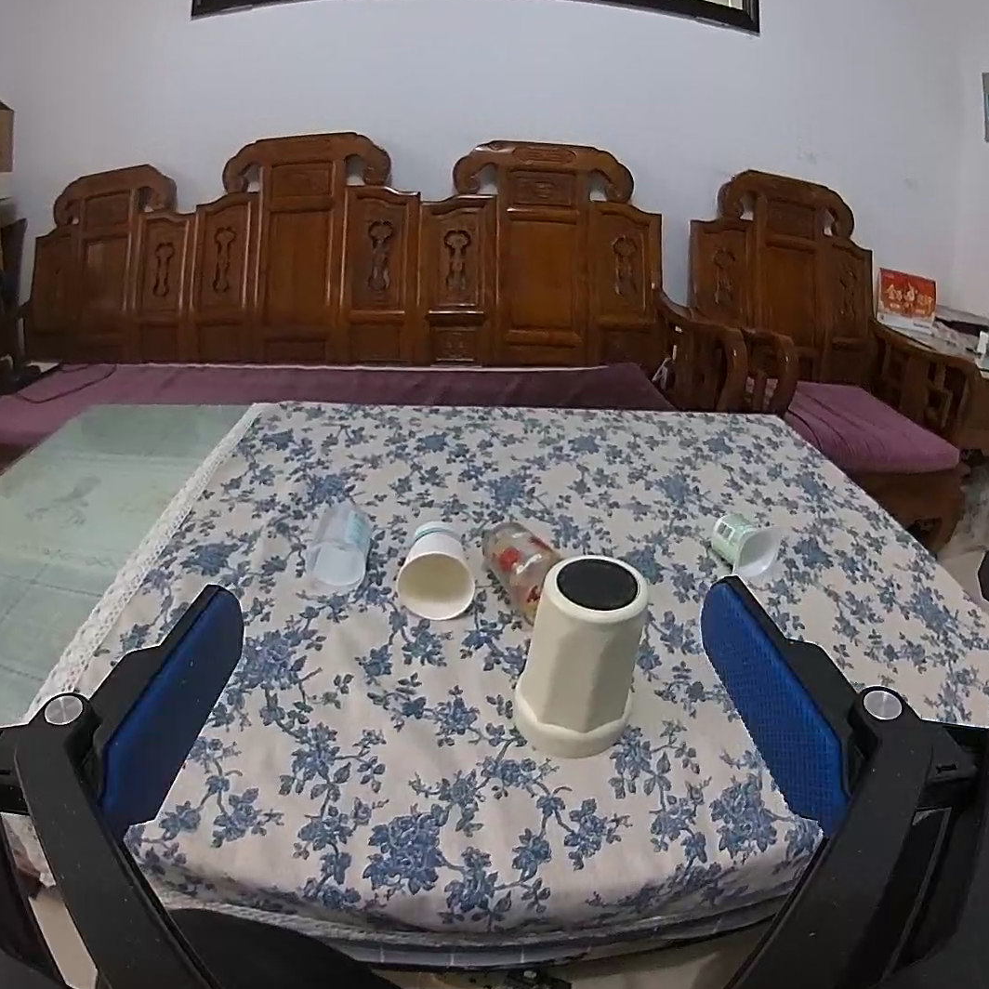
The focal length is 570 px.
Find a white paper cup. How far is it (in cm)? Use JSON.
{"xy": [436, 580], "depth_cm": 49.9}
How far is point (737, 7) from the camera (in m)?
1.315
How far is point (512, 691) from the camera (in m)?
0.426
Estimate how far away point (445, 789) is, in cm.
33.5
